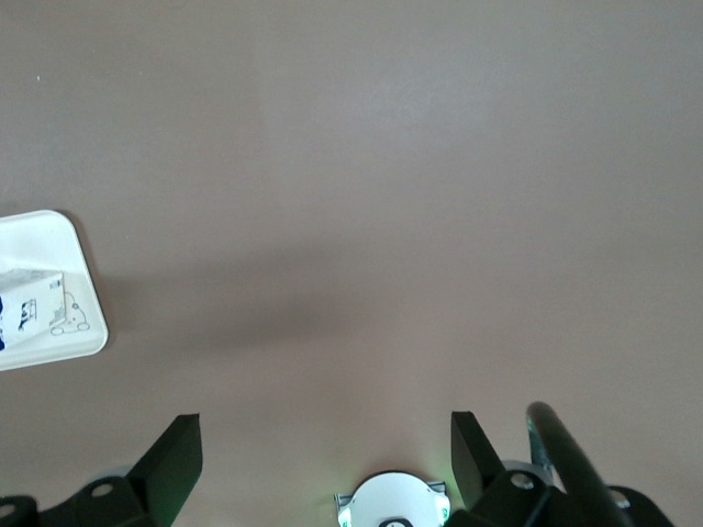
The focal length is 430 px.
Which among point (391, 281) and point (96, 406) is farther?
point (96, 406)

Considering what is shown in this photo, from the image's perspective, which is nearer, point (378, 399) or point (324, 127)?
point (324, 127)

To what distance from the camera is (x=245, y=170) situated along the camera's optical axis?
59.1cm

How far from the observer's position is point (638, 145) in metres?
0.589

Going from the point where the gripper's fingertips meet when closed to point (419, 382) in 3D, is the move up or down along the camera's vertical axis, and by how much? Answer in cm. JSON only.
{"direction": "down", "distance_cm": 12.5}

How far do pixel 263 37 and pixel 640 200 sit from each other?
573 mm

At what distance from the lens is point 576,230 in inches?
24.23

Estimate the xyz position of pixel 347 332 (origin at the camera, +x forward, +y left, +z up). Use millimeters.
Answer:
(647, 10, -102)

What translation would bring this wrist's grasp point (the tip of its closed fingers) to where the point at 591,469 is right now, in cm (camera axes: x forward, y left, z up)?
(-5.9, -7.0, 0.9)

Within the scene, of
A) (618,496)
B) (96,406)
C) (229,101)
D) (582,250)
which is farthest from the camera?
(96,406)

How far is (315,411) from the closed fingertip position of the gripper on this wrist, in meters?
0.543

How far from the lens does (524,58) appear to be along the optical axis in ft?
1.844

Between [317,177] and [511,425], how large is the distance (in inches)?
19.66

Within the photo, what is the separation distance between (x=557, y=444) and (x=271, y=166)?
0.536 meters

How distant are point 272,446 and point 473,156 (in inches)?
21.53

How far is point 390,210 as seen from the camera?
0.606 meters

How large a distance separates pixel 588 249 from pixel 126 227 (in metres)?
0.672

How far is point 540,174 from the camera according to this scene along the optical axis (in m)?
0.597

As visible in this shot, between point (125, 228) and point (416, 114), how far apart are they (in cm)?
44.2

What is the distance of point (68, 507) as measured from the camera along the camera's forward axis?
0.329 feet

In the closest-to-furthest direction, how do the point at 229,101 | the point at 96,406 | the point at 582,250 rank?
the point at 229,101 < the point at 582,250 < the point at 96,406

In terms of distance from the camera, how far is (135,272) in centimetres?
62.1

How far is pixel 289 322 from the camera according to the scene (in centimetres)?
64.2

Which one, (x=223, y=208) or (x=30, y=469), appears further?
(x=30, y=469)

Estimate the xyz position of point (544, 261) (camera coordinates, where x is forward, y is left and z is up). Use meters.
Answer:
(0.626, -0.281, 0.005)

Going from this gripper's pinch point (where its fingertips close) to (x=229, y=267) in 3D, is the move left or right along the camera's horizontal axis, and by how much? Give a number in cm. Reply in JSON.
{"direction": "left", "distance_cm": 17.2}

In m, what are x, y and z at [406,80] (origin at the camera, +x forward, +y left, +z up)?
(0.567, -0.071, 0.247)
